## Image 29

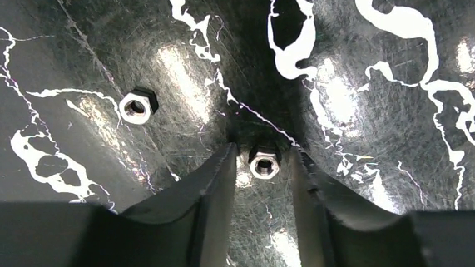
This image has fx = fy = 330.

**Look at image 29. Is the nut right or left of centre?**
left

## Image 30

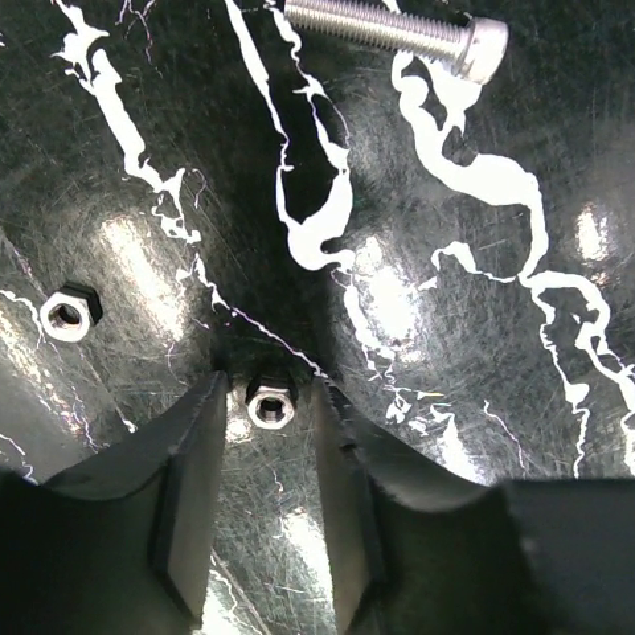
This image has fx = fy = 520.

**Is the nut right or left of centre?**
left

